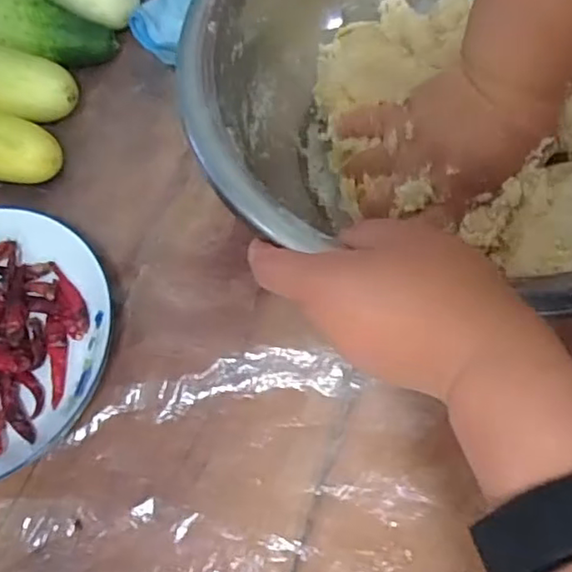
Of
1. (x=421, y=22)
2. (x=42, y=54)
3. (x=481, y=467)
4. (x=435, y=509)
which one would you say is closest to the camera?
(x=481, y=467)

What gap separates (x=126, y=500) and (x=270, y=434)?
0.300 feet

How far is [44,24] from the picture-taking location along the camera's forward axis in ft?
1.496

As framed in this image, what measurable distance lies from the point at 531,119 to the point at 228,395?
0.233 meters

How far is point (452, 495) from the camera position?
1.180 feet

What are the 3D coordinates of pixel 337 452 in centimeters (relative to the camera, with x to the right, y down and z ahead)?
(3.0, 9.8, 37.6)

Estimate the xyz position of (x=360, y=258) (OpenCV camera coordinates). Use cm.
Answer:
(3.3, -1.2, 27.4)

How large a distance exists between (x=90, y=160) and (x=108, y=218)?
0.058m

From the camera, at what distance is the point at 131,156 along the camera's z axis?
18.18 inches

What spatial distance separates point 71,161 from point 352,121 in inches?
8.52

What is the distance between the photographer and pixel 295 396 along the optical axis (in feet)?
1.271

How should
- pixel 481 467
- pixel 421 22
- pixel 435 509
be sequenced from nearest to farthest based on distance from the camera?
1. pixel 481 467
2. pixel 435 509
3. pixel 421 22

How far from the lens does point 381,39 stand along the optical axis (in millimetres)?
419

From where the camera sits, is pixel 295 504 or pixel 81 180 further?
pixel 81 180

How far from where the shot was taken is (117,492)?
0.362m

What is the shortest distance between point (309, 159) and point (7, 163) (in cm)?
21.8

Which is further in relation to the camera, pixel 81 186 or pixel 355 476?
pixel 81 186

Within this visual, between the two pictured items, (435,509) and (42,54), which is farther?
(42,54)

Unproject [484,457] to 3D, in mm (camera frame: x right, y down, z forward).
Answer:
(71, 61, 233)

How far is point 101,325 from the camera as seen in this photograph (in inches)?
15.11

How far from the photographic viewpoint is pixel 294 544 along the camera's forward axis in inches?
13.98

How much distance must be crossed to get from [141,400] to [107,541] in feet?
0.263

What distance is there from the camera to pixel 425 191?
360 mm
